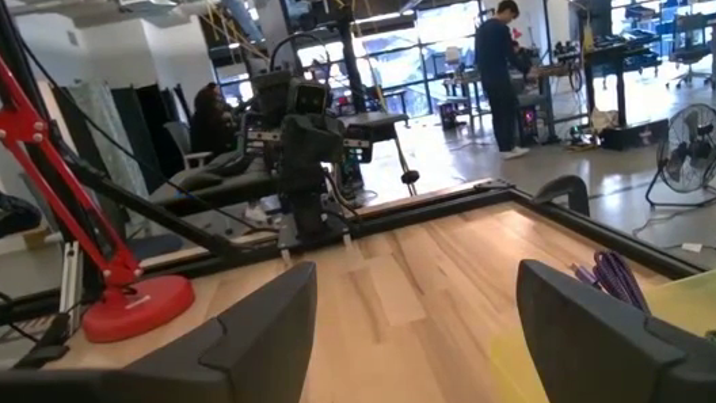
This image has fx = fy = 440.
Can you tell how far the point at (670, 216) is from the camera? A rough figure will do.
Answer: Roughly 2.5 meters
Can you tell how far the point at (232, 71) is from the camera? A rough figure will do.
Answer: Roughly 5.5 meters
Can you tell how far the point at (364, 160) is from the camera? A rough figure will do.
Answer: Roughly 0.7 meters
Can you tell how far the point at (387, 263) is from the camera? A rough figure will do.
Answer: Roughly 0.6 meters
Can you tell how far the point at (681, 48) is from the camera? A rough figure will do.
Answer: Roughly 4.5 meters
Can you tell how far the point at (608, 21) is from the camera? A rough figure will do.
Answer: Roughly 4.0 meters
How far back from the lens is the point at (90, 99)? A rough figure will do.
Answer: Roughly 4.9 meters
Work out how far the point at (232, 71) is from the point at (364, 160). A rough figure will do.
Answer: Roughly 5.3 meters
